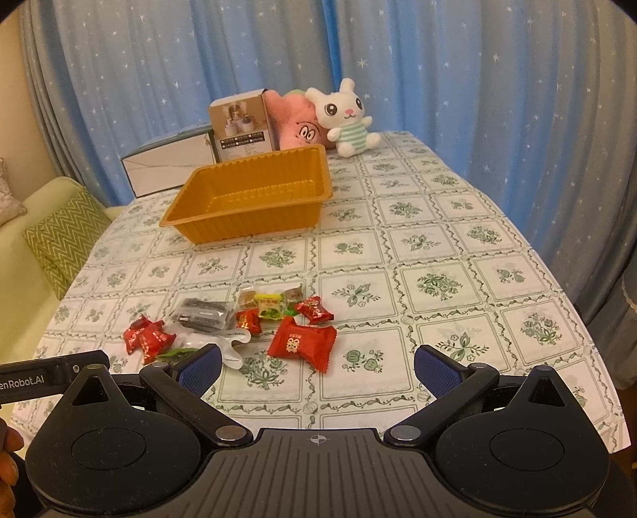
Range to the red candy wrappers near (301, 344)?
~27.4 cm

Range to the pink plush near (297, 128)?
~63.9 cm

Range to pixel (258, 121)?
~61.9 cm

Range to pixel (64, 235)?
~94.1 cm

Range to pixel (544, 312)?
~27.0 cm

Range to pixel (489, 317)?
~28.5 cm

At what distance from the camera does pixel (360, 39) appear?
~61.9 cm

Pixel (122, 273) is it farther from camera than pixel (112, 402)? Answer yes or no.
yes

